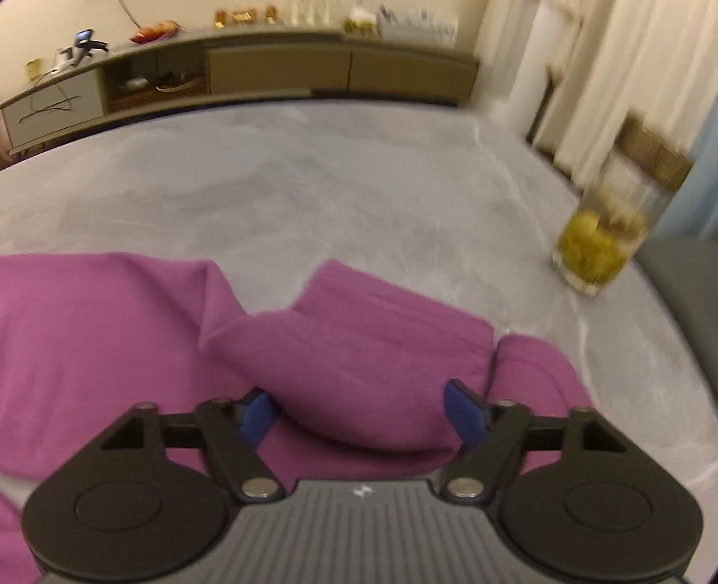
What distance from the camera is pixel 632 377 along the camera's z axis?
212 mm

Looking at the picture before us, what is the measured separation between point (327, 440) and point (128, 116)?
1587 millimetres

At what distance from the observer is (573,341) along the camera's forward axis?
0.741 feet

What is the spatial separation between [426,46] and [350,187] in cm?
139.9

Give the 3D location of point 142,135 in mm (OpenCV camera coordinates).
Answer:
(-269, -197, 338)

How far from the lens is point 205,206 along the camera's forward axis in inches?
10.37

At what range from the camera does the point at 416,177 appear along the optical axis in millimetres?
329

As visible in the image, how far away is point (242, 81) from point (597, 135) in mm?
1572

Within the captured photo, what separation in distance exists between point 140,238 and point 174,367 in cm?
13.5

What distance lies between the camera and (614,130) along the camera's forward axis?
1.089 metres

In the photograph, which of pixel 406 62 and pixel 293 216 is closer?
pixel 293 216

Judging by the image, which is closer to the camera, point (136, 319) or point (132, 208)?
point (136, 319)

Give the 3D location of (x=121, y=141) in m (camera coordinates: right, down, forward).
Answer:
(-0.297, -0.193, 0.329)

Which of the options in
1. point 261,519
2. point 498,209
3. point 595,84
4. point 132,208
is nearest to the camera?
point 261,519

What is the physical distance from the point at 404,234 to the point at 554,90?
5.522 ft

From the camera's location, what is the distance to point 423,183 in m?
0.325

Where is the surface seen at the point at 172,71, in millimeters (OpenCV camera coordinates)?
(-878, -1052, 1214)

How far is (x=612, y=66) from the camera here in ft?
3.167

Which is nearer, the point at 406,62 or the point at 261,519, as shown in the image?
the point at 261,519

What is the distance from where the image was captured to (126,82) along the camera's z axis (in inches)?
43.03

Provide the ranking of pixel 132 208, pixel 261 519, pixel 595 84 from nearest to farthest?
pixel 261 519, pixel 132 208, pixel 595 84

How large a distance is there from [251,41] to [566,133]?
1.476 meters

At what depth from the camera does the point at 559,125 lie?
139.3 cm
